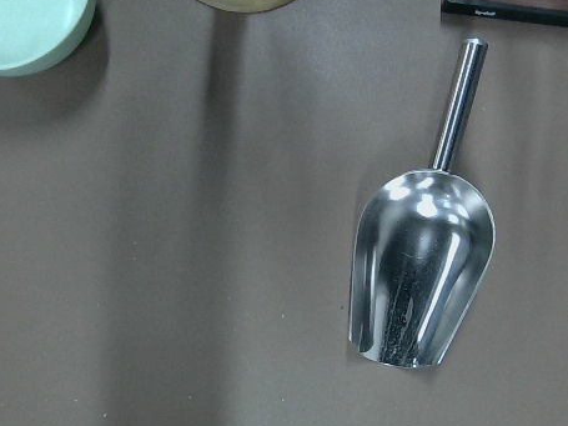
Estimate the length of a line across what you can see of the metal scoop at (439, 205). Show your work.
Real size ≈ 8.2 cm
Opposite edges: (388, 183), (493, 228)
Apparent size = √((493 − 388)² + (228 − 183)²) = 114 px
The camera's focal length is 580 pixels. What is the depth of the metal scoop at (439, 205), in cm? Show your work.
Depth = focal length × real size / apparent size = 580 × 8.2 / 114 = 41.7 cm
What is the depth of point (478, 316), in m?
0.450
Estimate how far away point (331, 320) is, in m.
0.445
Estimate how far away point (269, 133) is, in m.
0.450
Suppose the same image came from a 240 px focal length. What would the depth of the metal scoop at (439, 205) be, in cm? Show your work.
Depth = focal length × real size / apparent size = 240 × 8.2 / 114 = 17.3 cm
